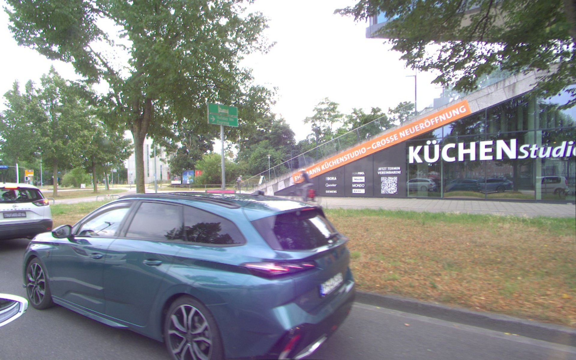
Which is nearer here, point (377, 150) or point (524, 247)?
point (524, 247)

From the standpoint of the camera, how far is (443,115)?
16398mm

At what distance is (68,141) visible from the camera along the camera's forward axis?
30.9 meters

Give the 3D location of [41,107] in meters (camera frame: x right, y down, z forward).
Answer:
(-21.53, -6.52, 25.67)

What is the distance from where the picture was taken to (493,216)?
9810 mm

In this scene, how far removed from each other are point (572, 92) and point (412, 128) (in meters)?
11.3

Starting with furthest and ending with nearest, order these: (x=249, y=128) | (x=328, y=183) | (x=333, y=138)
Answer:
(x=333, y=138)
(x=328, y=183)
(x=249, y=128)

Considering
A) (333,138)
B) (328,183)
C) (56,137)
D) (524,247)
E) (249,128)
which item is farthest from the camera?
(333,138)

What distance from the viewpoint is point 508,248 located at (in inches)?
232

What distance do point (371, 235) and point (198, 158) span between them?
61.1 m

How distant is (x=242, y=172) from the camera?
5426 cm

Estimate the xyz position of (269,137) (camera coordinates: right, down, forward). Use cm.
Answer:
(-390, -956, 6115)

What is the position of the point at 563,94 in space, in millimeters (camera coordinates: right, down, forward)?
(6595, -2108, 7057)

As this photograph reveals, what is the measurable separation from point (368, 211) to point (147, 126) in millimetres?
8424

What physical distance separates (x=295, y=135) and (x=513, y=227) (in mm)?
50674

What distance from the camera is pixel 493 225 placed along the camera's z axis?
8.49 meters

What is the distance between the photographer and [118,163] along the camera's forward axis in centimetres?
4610

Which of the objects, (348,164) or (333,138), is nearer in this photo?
(348,164)

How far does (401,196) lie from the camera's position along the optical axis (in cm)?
1781

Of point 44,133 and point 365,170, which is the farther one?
point 44,133

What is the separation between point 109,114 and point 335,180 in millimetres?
14271

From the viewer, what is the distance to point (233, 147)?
79561 mm

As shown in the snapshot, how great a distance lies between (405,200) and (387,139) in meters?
3.81
